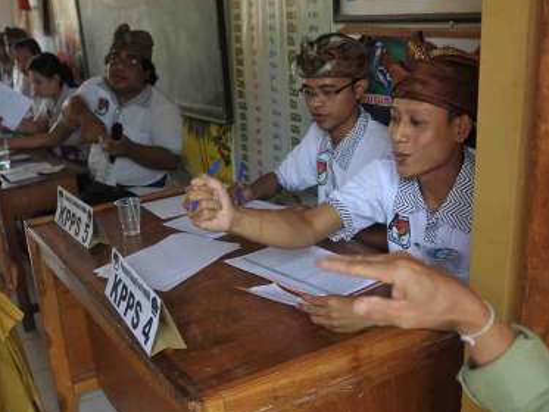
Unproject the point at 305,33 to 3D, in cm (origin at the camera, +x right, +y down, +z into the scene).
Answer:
(12, -68, 259)

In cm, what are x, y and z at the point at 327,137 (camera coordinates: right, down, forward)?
(17, -23, 219)

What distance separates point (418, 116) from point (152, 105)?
1.82 meters

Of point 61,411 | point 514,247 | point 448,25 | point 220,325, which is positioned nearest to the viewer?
point 514,247

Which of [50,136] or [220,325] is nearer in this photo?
[220,325]

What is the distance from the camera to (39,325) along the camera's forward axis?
313cm

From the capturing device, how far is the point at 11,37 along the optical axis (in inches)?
227

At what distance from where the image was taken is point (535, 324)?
1022 mm

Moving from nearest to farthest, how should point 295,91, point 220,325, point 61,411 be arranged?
1. point 220,325
2. point 61,411
3. point 295,91

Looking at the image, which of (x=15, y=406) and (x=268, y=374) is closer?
(x=268, y=374)

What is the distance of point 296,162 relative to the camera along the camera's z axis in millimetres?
2281

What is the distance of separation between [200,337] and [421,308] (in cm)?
50

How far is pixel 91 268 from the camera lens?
1572mm

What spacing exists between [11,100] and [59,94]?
3.04 feet

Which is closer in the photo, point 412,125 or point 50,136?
point 412,125

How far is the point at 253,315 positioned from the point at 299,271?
0.78ft

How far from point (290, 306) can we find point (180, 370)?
11.5 inches

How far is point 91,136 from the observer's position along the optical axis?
305 cm

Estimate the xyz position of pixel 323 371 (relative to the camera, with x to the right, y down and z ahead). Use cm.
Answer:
(8, 28, 111)

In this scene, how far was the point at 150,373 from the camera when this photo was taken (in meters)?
1.12

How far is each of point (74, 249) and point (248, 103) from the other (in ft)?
5.14

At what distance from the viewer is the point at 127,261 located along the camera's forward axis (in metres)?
1.60

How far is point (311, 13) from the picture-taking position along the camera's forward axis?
2529 millimetres
